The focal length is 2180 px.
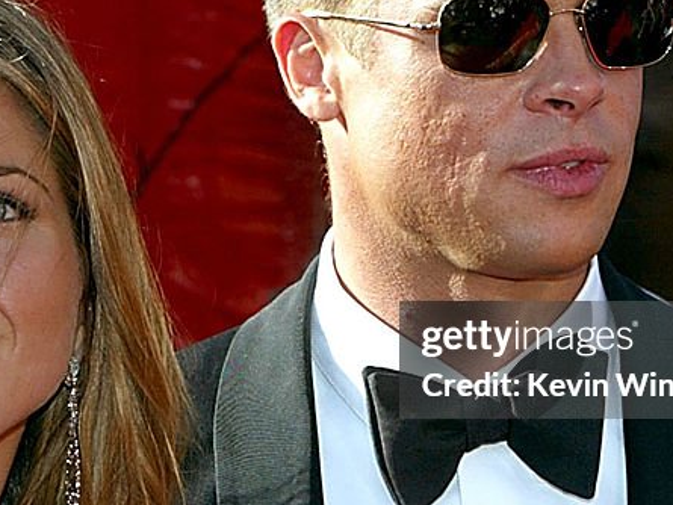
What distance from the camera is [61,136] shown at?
99.1 inches

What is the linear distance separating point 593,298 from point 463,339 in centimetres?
19

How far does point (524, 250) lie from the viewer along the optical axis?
2.50m

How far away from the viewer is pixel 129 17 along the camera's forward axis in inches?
179

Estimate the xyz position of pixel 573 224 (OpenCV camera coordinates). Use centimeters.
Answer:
(27, -3, 249)

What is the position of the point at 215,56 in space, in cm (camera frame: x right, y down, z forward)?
(-26, -42, 462)

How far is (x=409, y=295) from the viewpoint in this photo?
2.61m

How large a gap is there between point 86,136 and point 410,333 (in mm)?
449

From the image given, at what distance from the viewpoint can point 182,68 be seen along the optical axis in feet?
15.1

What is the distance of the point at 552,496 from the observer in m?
2.54

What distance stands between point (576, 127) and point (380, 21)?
0.28 metres

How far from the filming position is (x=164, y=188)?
460cm

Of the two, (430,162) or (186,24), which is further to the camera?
(186,24)

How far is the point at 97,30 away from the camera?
4.53 m

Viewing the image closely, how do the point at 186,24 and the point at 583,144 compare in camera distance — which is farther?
the point at 186,24

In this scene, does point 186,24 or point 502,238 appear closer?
point 502,238

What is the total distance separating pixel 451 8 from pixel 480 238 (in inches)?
10.7

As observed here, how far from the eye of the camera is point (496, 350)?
2588 mm

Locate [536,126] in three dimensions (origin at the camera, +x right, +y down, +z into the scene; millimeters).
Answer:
(231, -146, 2528)

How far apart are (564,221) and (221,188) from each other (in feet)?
7.28

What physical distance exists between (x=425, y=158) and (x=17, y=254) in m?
0.50
